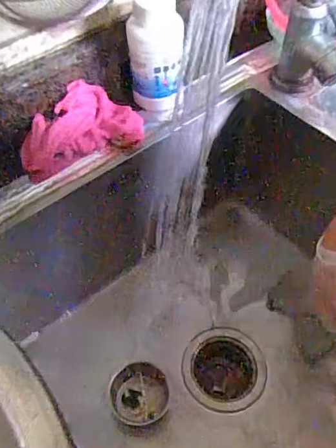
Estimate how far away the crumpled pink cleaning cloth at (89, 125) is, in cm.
49.2
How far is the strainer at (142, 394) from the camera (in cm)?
55.9
